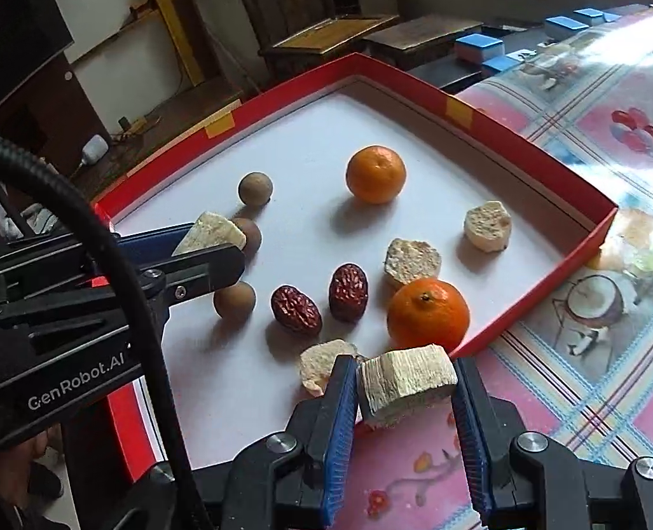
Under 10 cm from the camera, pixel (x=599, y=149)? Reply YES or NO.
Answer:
NO.
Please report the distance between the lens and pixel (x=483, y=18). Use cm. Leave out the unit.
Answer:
132.5
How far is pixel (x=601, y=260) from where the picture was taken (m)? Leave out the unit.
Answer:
0.170
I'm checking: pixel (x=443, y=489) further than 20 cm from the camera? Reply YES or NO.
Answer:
NO.
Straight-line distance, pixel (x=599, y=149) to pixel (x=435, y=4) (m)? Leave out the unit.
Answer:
1.722
